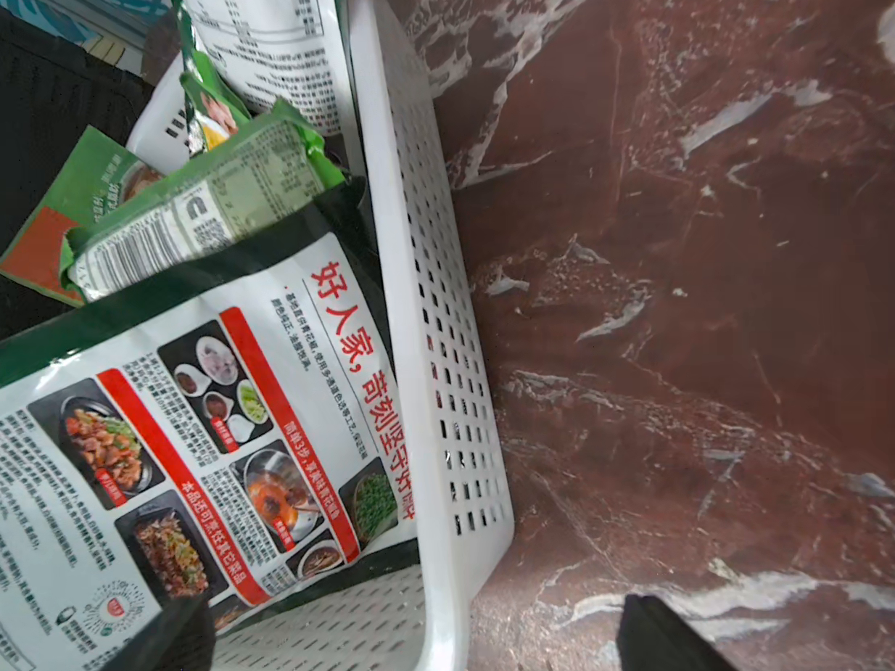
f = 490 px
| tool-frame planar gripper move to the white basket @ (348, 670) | 2.3 cm left and 8.3 cm down |
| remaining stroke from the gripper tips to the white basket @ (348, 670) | 4.1 cm |
